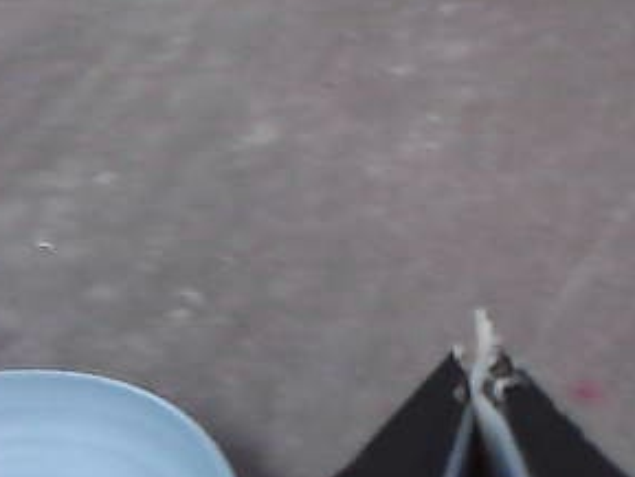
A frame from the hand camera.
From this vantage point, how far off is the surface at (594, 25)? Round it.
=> Around 21 inches
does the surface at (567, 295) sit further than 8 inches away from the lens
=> Yes
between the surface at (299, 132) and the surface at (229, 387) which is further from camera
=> The surface at (299, 132)
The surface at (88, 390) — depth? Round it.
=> Around 13 inches
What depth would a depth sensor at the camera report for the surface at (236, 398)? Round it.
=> Around 13 inches
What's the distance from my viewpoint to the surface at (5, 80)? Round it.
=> Around 25 inches
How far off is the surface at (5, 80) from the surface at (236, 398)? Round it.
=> Around 14 inches
